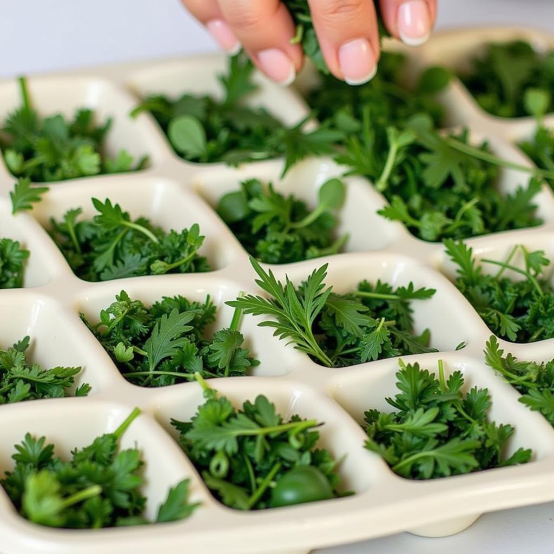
Operator: How wide is the parsley stem at <263, 485>, for grasping purposes? (in millimetres) Roughly is fine. Number only.
Robot: 2
Operator: Guess the length of the tray base foot at <444, 527>. (in millimetres) Roughly is fine. Number only.
Robot: 18
